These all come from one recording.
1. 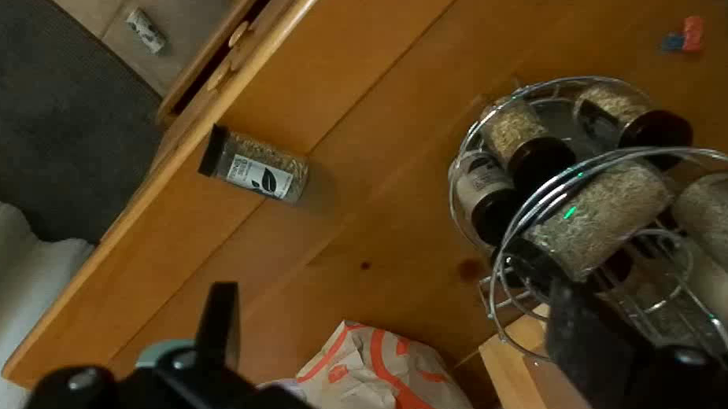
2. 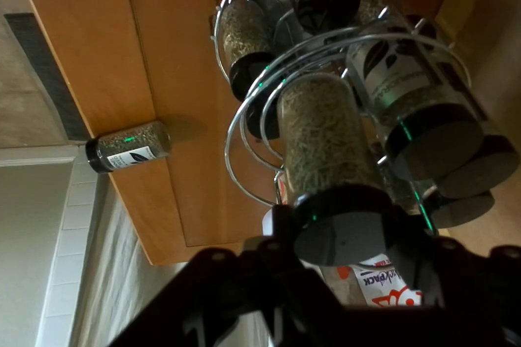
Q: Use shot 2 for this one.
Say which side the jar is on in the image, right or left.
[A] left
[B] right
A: [A]
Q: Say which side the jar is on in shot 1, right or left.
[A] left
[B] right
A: [A]
